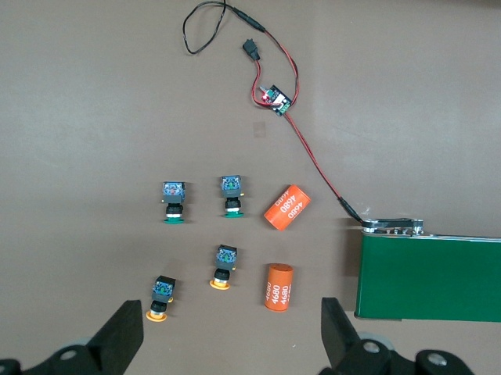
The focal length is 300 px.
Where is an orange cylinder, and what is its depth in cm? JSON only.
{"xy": [280, 273], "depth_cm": 55.7}
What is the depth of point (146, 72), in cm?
55.5
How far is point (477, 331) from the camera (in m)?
0.618
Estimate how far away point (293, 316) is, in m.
0.609
